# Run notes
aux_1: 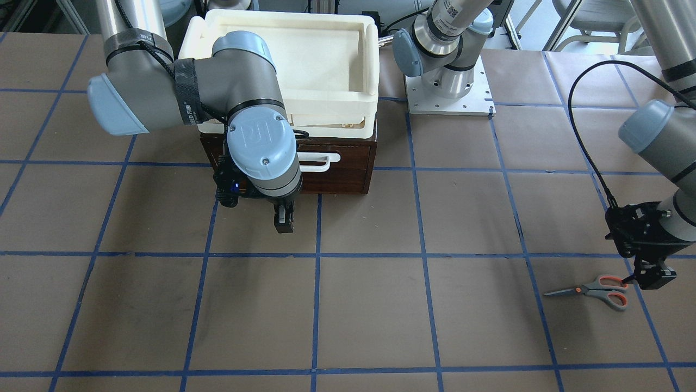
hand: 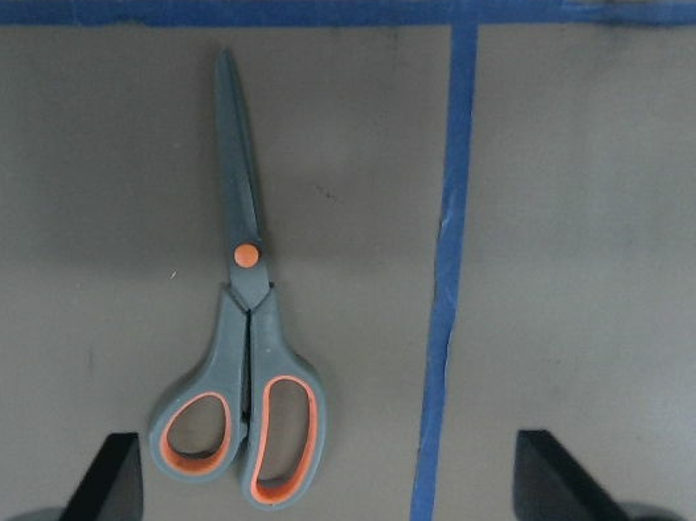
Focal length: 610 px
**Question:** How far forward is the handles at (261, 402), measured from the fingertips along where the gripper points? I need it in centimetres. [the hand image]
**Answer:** ~10.3cm

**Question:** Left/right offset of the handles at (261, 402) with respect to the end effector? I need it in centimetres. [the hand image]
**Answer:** left: 1.9cm

